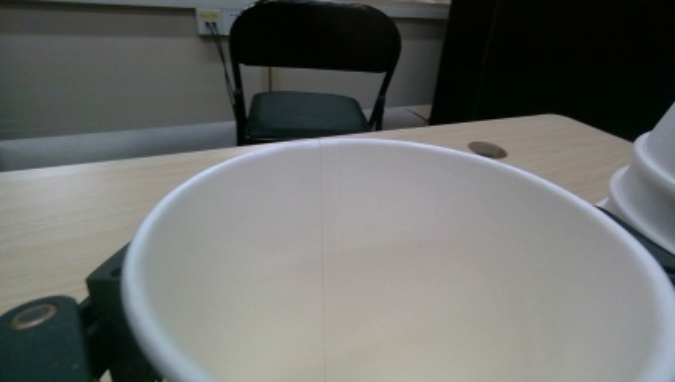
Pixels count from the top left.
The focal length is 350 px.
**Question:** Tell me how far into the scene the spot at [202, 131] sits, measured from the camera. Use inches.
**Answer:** 57.7 inches

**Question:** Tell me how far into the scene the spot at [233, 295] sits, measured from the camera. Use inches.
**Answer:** 3.4 inches

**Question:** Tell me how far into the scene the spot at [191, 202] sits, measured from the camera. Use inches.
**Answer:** 3.0 inches

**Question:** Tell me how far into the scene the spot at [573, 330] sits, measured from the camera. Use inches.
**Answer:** 2.8 inches

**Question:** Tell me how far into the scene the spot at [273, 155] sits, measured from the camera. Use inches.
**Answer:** 3.6 inches

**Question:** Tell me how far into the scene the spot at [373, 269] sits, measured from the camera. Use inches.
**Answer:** 4.3 inches

